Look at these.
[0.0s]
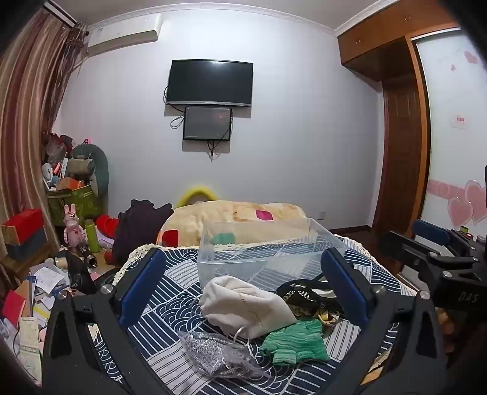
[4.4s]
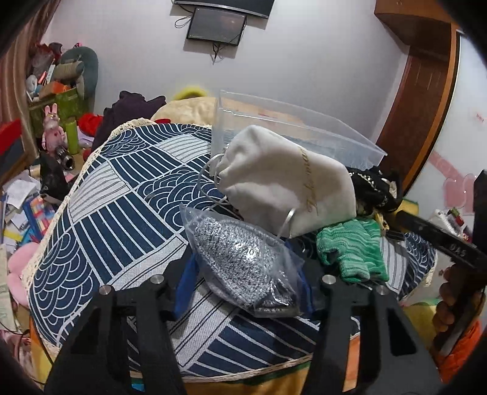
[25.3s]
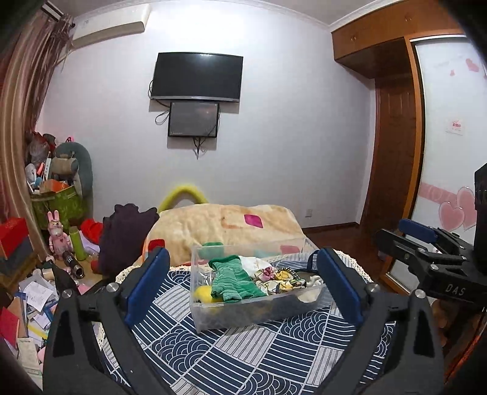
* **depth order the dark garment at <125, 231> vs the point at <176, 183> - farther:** the point at <176, 183>
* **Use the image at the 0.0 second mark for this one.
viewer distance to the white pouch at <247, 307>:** 0.2 metres
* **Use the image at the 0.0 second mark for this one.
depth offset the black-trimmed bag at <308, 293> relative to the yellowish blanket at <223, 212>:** -0.7 metres
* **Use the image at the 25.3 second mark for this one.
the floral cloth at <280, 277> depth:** 0.3 metres
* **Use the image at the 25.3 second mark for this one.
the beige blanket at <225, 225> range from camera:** 0.8 metres
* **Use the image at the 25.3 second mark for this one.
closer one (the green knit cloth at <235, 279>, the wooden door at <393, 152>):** the green knit cloth
